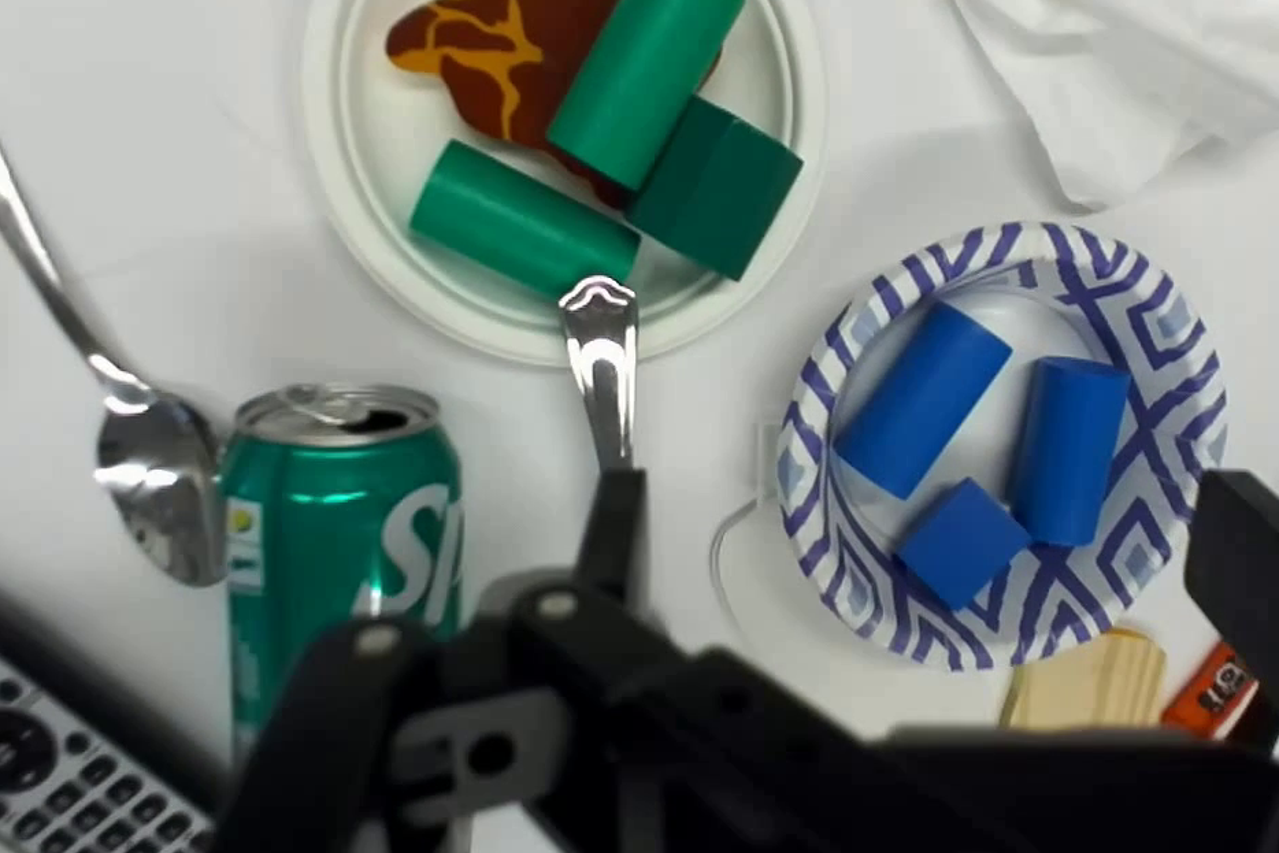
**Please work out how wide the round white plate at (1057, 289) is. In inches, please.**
6.1 in

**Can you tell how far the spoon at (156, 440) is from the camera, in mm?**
308 mm

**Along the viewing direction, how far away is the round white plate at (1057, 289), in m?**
0.343 m

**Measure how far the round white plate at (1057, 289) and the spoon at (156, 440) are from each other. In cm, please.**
29.4 cm

